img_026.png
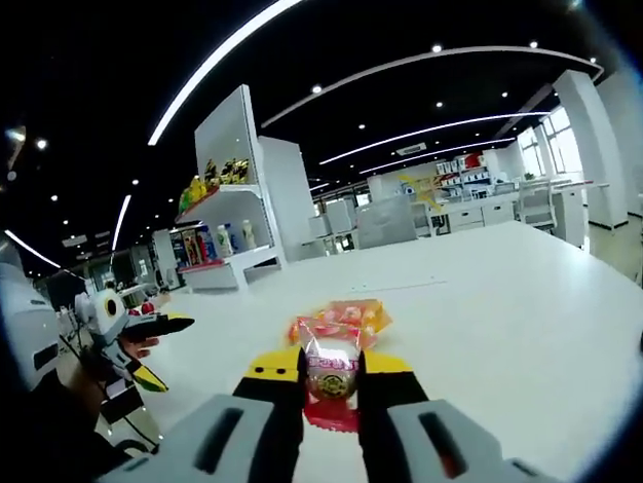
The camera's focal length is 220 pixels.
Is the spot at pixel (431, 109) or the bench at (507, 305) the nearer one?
bench at (507, 305)
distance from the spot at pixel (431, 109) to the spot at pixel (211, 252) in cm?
464.0
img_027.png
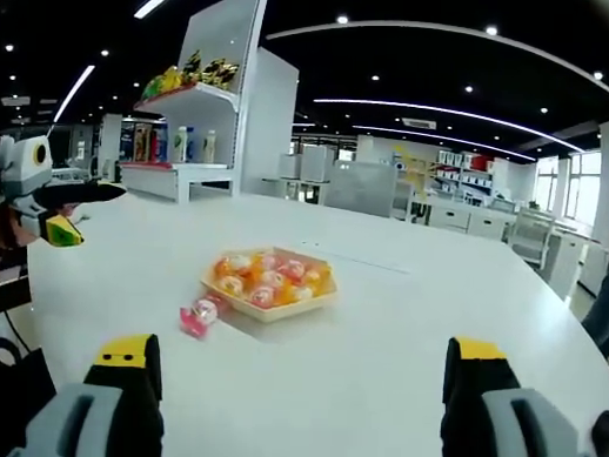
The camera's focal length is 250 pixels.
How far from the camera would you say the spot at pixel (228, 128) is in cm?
116.5
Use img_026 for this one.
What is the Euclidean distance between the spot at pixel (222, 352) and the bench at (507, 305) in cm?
59.1
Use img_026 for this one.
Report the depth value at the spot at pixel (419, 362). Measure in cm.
24.4
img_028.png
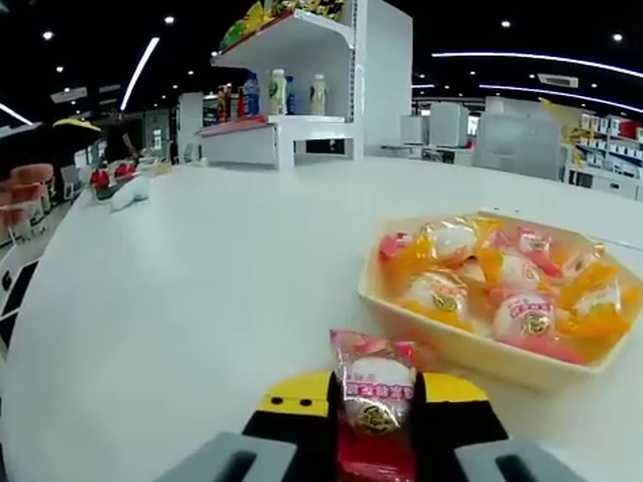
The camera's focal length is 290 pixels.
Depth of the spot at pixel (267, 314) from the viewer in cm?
18.2
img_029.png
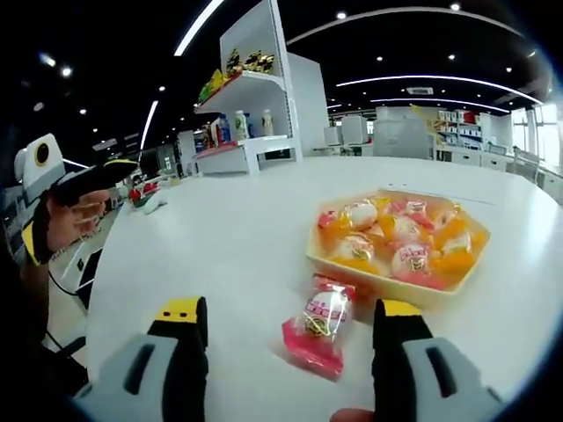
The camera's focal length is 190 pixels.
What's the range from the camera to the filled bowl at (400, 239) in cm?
14.9
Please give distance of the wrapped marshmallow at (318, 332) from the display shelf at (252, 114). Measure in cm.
125.7
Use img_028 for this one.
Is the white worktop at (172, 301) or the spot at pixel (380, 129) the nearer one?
white worktop at (172, 301)
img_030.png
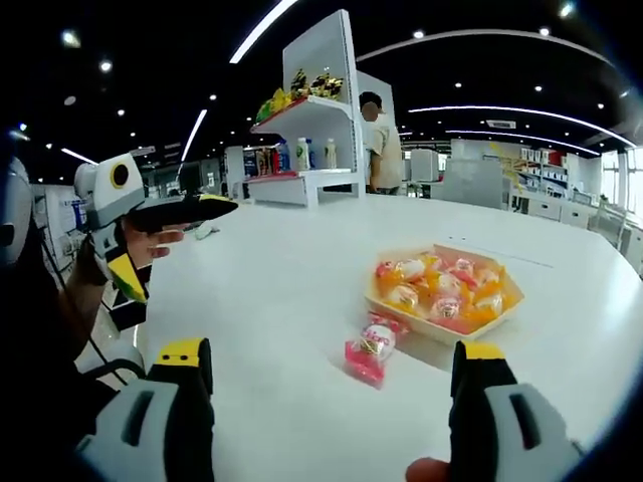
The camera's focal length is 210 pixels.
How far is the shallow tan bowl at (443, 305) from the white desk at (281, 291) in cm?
21.9
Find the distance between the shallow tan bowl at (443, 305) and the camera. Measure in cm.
18.7
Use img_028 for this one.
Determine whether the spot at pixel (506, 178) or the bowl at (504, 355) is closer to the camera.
bowl at (504, 355)
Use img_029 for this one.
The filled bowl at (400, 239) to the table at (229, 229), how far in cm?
25.6
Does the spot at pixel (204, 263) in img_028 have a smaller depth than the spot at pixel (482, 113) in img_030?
Yes
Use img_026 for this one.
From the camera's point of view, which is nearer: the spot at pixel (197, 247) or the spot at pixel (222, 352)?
spot at pixel (222, 352)
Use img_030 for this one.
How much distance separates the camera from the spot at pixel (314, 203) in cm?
96.3
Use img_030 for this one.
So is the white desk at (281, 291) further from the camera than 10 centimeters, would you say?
Yes
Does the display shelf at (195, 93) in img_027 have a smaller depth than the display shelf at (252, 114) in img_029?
Yes
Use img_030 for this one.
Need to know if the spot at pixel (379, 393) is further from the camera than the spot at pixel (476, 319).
No
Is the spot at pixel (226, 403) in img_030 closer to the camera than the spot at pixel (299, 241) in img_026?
Yes
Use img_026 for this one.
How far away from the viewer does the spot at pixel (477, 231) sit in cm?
82.4
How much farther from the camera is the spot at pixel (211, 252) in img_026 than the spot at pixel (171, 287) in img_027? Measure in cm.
89.1
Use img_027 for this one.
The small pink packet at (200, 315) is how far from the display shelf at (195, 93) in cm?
106.0
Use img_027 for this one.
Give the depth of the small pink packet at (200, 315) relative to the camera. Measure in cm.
26.7
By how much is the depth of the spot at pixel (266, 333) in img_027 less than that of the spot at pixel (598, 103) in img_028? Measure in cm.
314.8
